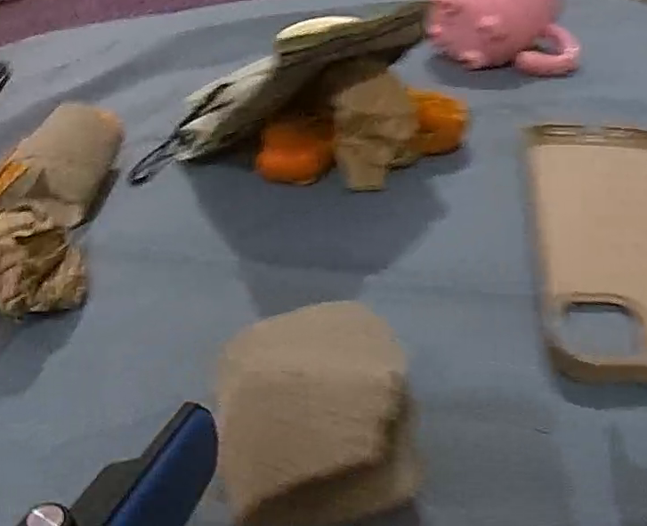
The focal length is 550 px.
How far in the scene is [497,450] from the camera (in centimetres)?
14.0

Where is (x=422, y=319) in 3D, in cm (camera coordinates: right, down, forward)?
(3.2, 1.9, 17.9)

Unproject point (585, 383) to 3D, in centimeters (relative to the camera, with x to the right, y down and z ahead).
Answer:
(7.8, 3.8, 15.1)

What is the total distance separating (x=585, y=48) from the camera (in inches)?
13.09

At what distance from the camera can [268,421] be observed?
5.17 inches

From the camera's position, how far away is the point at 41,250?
19.1cm

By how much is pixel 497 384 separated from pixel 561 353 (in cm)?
2.2

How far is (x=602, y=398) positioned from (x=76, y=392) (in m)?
0.173

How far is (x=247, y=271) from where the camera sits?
8.15 inches

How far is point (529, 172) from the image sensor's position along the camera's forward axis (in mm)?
223

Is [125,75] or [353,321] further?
[125,75]

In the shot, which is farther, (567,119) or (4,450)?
(567,119)

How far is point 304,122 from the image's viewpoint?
0.794 ft

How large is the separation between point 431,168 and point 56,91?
297 mm

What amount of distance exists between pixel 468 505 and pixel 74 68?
42.5 centimetres

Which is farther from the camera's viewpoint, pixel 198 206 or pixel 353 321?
pixel 198 206

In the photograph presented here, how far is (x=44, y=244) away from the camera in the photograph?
0.194 metres

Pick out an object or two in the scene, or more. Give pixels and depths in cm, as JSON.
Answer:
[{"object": "tan phone case", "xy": [626, 247], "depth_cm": 18.6}, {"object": "folded umbrella", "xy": [297, 78], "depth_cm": 21.5}, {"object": "folded brown paper wad", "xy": [315, 399], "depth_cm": 13.4}, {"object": "pink pig mug", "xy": [497, 7], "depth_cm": 28.7}]
